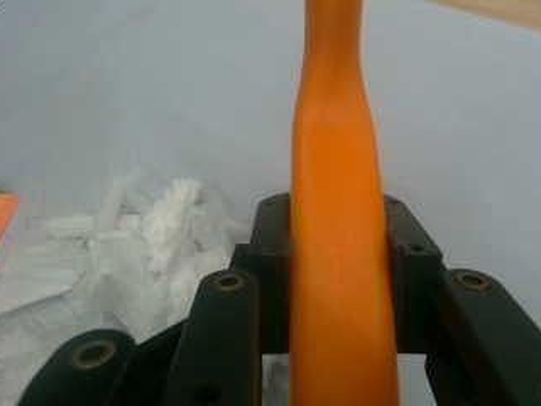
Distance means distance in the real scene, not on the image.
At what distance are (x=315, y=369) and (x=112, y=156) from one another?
193mm

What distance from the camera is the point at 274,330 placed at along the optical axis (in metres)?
0.080

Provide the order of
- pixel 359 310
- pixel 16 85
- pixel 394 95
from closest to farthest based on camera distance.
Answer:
pixel 359 310 < pixel 394 95 < pixel 16 85

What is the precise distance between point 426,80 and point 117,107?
0.198 meters

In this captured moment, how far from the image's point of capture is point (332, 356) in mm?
72

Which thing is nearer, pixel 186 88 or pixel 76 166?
pixel 76 166

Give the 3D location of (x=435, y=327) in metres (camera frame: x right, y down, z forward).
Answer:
(0.034, 0.026, 0.073)

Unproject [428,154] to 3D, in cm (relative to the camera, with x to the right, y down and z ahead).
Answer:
(8.3, -2.5, 18.8)

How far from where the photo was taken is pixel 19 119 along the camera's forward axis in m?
0.257

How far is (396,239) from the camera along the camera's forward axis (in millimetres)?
80

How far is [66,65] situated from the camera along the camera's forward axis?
0.928 ft

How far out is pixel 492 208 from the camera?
0.542 feet

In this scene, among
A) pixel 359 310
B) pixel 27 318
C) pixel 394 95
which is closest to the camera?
pixel 359 310

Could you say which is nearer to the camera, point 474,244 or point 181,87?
point 474,244

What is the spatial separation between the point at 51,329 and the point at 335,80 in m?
0.163

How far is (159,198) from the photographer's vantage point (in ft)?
0.659

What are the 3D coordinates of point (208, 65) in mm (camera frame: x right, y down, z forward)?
(-42, -95, 257)

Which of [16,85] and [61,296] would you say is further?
[16,85]

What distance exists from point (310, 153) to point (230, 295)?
1.76 inches

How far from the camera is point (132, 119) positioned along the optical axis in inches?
9.41

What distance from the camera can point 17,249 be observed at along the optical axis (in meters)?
0.199

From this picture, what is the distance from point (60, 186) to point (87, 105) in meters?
0.066

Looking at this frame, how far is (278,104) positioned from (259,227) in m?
0.152
